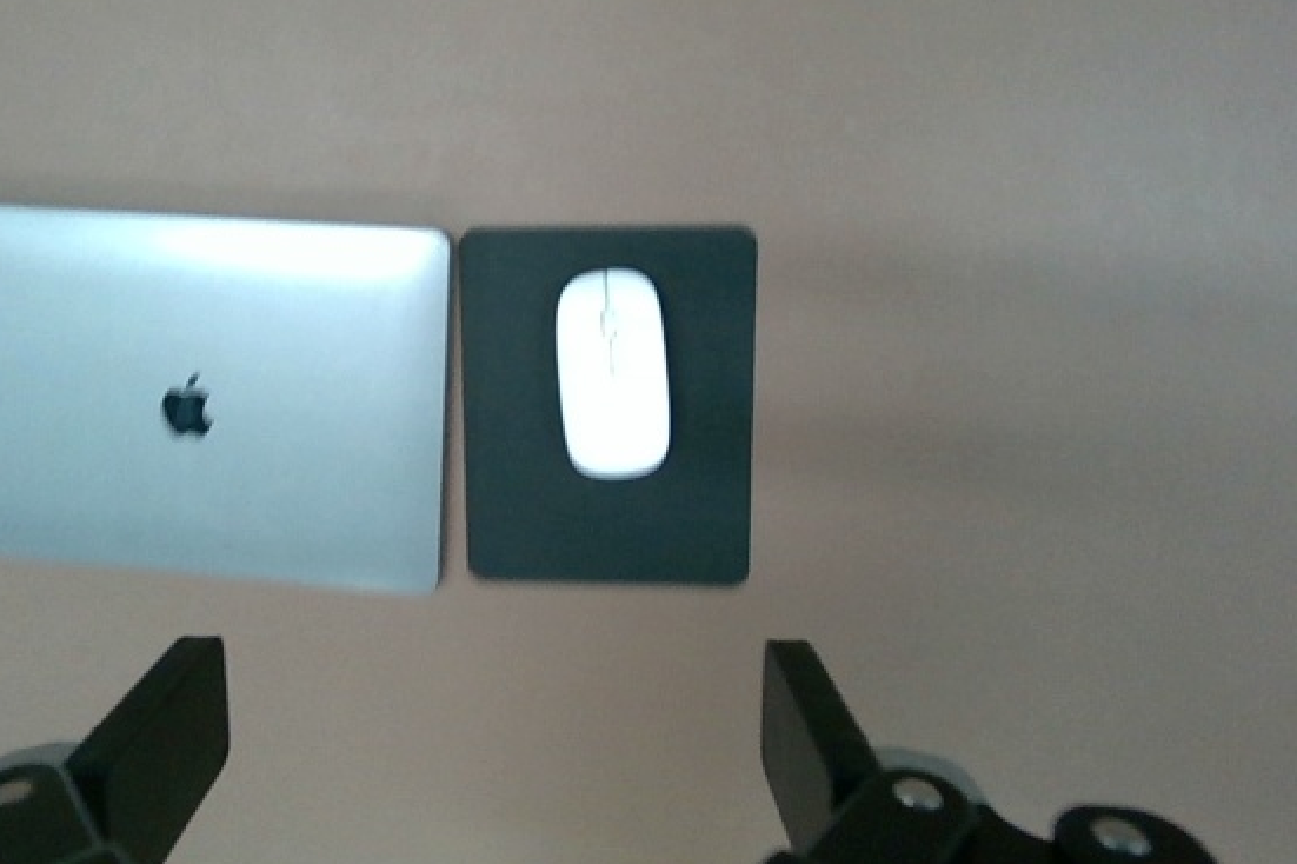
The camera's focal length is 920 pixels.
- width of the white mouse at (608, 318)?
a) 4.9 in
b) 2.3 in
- b
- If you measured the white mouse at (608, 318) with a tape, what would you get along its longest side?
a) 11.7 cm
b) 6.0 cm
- a
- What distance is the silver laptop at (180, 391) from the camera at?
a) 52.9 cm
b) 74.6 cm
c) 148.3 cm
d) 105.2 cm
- a
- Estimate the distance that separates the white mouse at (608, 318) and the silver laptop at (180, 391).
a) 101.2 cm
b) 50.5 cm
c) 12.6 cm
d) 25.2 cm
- d
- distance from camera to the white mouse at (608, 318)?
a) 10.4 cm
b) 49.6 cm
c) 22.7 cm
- b
